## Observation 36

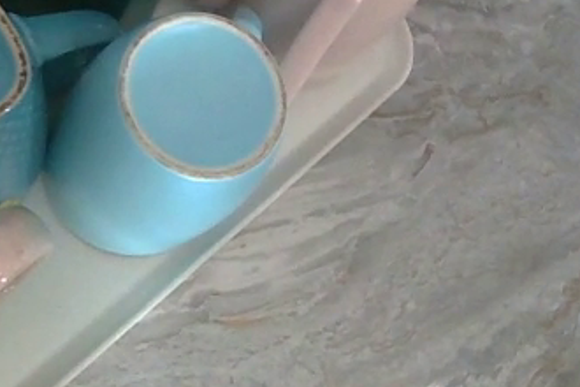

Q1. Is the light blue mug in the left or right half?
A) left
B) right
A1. A) left

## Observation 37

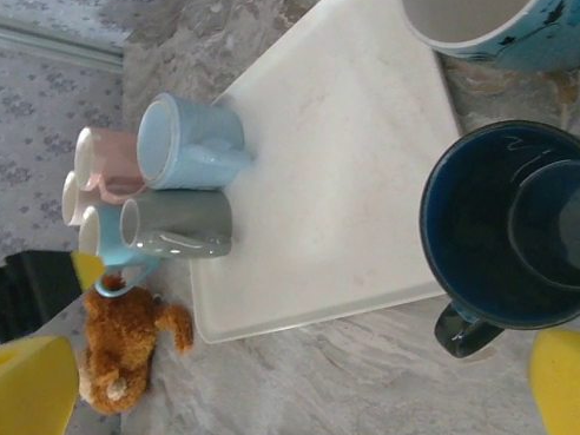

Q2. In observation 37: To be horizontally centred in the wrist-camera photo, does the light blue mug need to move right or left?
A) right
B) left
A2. A) right

